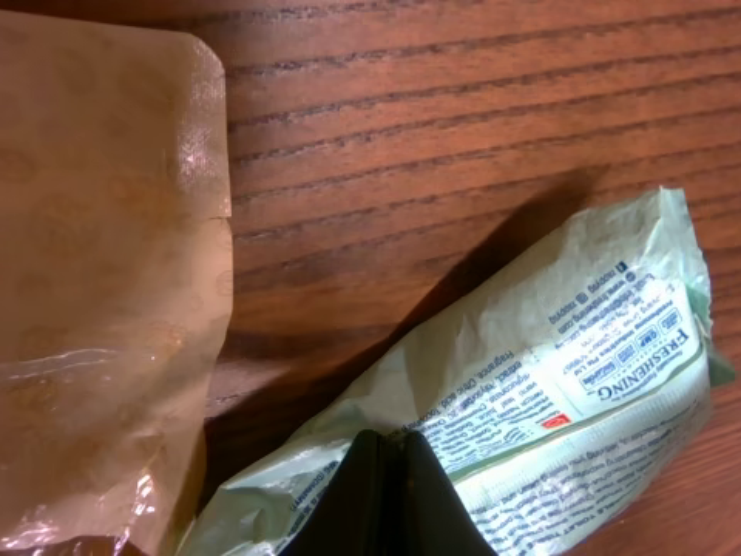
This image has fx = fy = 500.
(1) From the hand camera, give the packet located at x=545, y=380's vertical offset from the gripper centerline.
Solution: up: 1.4 centimetres
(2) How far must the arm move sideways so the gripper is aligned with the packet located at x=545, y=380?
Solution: right: 3.0 centimetres
